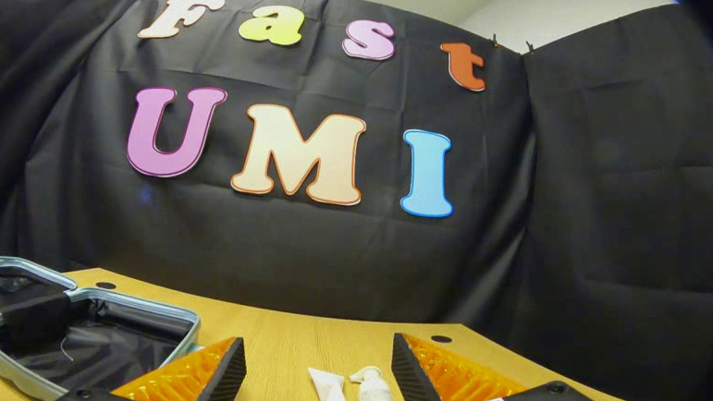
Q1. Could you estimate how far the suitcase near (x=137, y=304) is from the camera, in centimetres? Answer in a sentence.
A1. The depth of the suitcase near (x=137, y=304) is 34.1 centimetres.

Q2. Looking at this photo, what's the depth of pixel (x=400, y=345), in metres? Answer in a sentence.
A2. The range from the camera to pixel (x=400, y=345) is 0.140 metres.

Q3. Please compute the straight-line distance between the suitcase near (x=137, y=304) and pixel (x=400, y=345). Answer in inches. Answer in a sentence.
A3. The actual distance between the suitcase near (x=137, y=304) and pixel (x=400, y=345) is close to 16.8 inches.

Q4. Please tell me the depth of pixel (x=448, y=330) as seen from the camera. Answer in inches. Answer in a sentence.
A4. The estimated depth of pixel (x=448, y=330) from the camera is 28.9 inches.

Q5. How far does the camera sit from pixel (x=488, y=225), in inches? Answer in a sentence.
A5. Along the camera's viewing axis, pixel (x=488, y=225) is 37.9 inches out.

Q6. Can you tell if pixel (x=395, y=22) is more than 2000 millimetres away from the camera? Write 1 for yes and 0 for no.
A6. 0

